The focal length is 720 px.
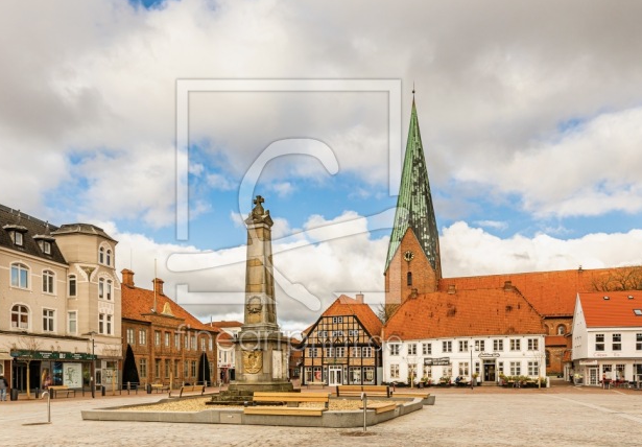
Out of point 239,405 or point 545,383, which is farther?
point 545,383

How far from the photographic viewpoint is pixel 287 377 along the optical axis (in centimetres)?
2522

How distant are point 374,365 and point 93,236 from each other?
3435 centimetres

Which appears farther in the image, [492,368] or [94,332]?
[492,368]

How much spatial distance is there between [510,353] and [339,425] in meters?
49.3

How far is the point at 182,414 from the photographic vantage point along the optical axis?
19.5m

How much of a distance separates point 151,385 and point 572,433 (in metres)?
34.7

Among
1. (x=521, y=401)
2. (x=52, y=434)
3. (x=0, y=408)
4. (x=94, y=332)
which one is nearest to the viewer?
(x=52, y=434)

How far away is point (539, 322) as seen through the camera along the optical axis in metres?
64.6

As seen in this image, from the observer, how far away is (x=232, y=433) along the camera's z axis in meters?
16.6

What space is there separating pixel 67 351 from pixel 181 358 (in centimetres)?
1716

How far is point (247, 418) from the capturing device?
18.9 meters

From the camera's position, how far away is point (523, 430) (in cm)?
1809

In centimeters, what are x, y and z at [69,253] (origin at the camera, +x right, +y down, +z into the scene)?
(-1804, 214, 5071)

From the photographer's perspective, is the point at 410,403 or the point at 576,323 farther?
the point at 576,323

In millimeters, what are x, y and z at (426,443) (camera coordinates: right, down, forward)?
(2157, 4510, 14878)

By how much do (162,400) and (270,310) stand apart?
262 inches

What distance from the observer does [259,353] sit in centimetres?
2373

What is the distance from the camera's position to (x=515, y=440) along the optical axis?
15.7m

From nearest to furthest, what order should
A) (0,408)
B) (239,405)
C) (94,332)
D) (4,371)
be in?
1. (239,405)
2. (0,408)
3. (4,371)
4. (94,332)

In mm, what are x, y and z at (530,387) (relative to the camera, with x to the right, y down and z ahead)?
(16971, 13325, 59108)

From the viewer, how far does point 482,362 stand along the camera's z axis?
65.1 m

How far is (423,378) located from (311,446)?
51077 millimetres
